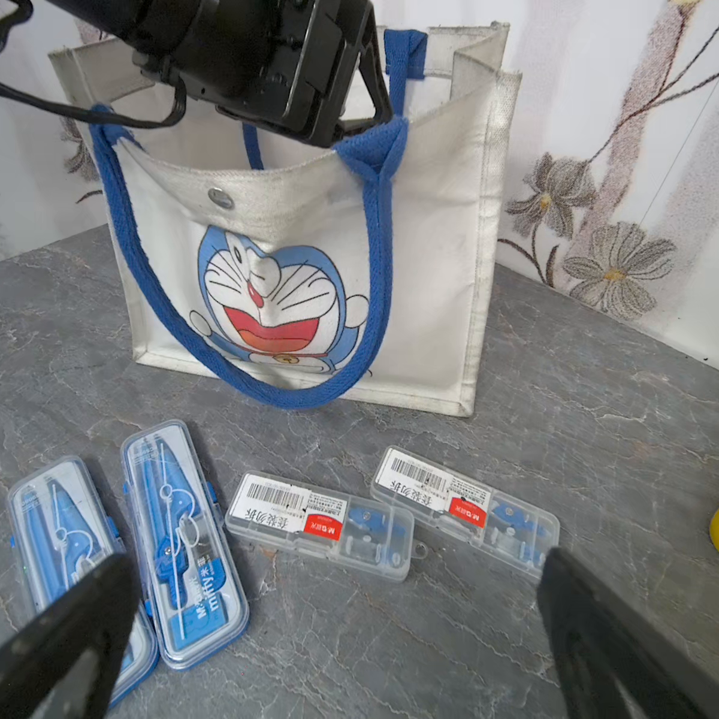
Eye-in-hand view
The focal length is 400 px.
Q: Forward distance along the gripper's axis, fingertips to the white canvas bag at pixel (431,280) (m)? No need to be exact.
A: 0.20m
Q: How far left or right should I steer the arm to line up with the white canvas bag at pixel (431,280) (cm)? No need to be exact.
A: right: 6cm
